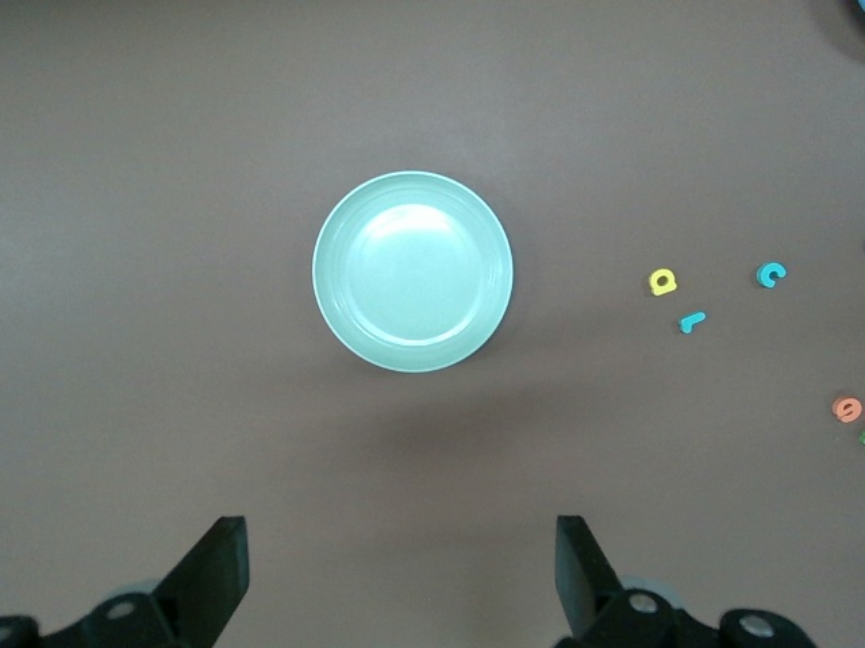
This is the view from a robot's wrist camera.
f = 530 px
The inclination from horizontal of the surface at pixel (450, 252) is 1 deg.
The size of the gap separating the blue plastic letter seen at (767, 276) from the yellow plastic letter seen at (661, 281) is 3.2 inches.
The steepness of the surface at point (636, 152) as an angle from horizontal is 0 deg.
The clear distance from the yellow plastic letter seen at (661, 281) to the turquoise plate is 5.7 inches.
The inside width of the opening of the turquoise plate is 7.3 inches.
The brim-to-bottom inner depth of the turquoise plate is 0.7 inches.
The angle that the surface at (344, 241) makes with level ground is 24 deg.
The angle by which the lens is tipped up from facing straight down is 9 deg.
